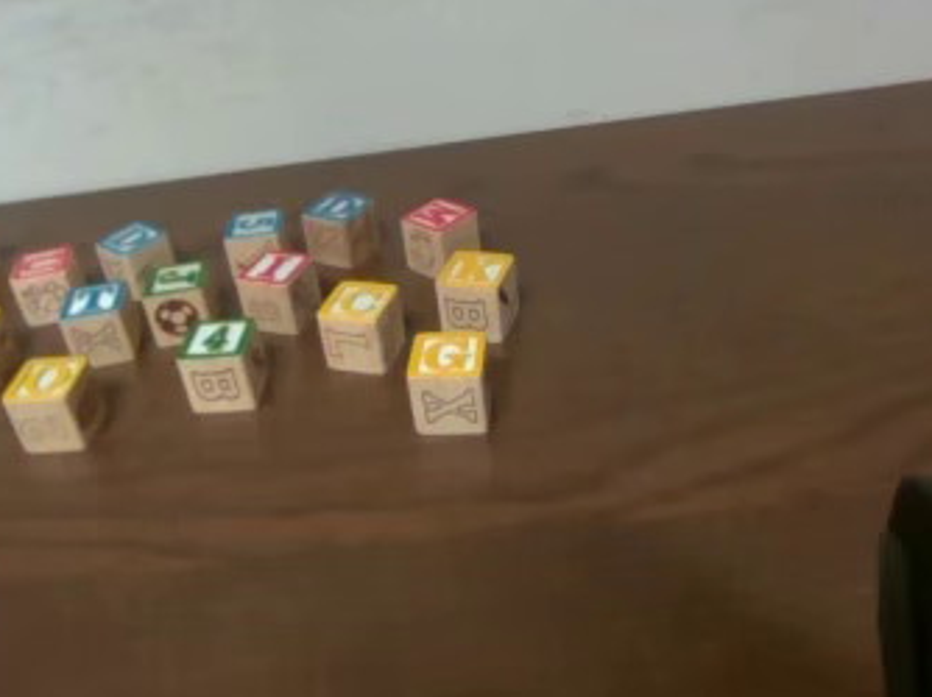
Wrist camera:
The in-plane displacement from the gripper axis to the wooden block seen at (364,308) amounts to 0.7 inches left and 4.7 inches down.
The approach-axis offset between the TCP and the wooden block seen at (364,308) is 11.2 inches.
